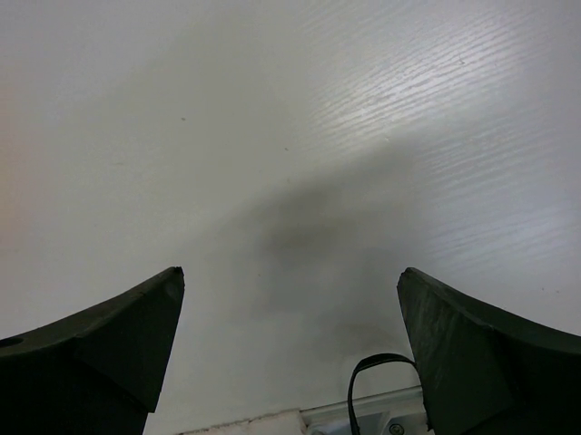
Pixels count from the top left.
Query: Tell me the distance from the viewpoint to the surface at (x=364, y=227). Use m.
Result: 0.225 meters
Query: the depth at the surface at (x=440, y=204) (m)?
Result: 0.211 meters
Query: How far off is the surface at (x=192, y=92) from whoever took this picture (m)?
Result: 0.233 meters
